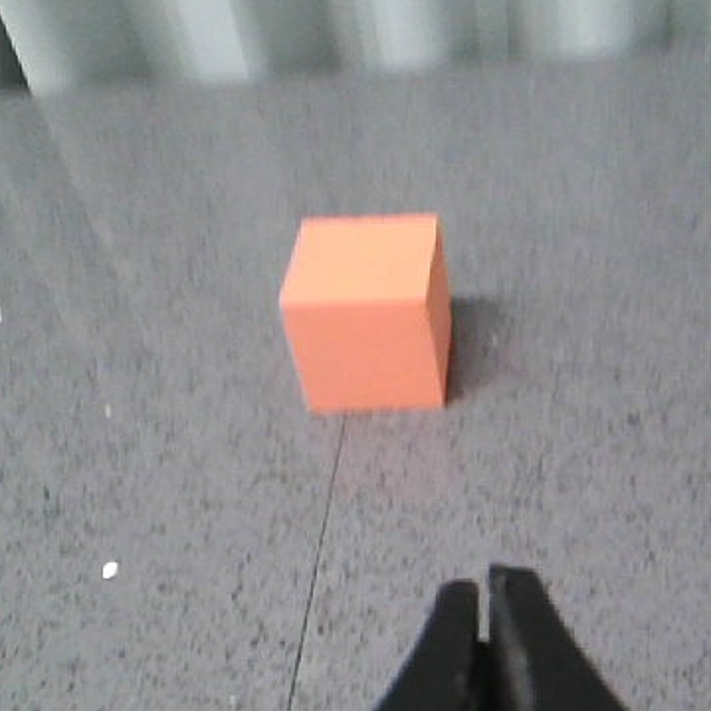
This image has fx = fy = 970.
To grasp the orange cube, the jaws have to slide left.
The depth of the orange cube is thirty-nine centimetres.
